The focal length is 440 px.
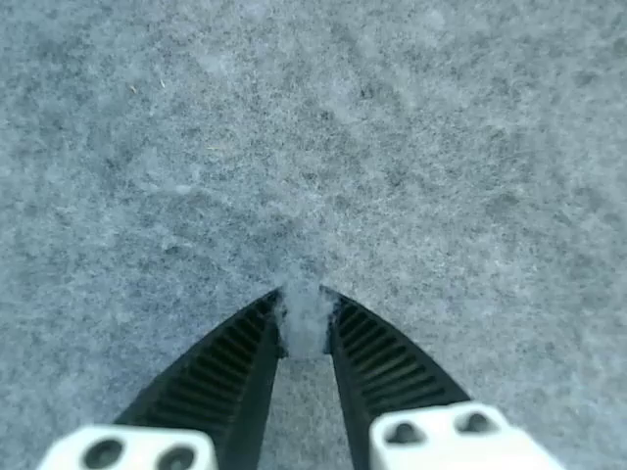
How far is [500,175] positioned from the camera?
0.13 metres

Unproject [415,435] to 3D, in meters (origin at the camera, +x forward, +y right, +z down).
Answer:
(0.073, 0.017, 0.033)

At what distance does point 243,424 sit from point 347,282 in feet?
0.18

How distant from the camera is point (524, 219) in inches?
5.08

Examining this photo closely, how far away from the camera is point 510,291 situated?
0.422ft

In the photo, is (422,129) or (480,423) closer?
(480,423)

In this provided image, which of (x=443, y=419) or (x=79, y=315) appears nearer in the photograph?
(x=443, y=419)

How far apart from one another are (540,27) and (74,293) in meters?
0.16

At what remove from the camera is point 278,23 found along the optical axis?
134mm

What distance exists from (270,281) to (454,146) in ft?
0.22

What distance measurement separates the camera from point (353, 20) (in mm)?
133

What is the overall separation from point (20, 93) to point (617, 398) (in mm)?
200

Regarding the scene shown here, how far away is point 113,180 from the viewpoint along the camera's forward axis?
0.446ft

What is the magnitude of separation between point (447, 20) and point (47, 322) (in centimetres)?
15.1

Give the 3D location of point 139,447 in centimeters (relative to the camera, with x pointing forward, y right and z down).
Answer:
(6.9, -2.7, 3.3)

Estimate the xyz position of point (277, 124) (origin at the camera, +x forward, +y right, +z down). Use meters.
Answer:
(0.134, -0.011, -0.033)

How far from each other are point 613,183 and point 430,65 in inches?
2.47

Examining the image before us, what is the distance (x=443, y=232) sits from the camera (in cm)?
13.0

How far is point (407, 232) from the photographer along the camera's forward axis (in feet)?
0.43

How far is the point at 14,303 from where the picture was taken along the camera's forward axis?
5.39 inches

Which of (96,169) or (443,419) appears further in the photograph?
(96,169)
